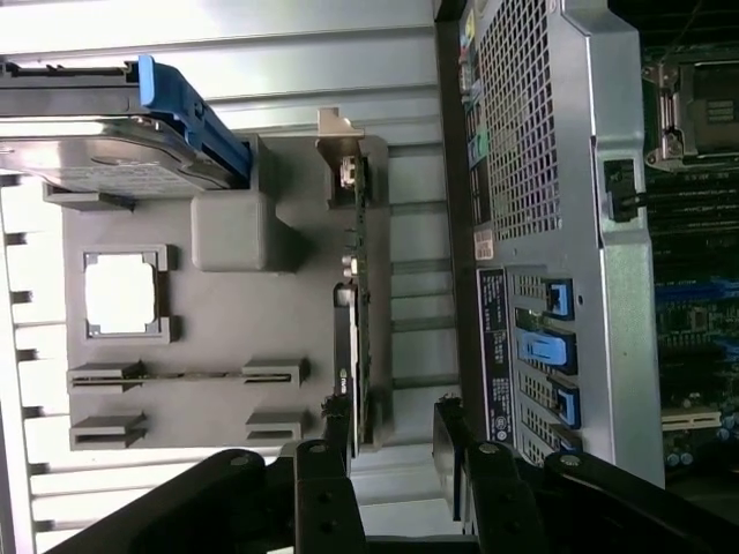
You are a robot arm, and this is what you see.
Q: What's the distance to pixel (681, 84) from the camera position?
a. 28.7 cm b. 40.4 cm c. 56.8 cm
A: a.
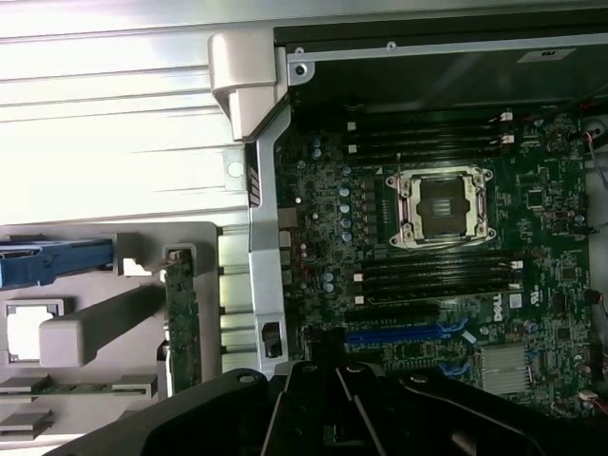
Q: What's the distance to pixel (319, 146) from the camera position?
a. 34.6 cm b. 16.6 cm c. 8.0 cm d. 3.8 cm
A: a.
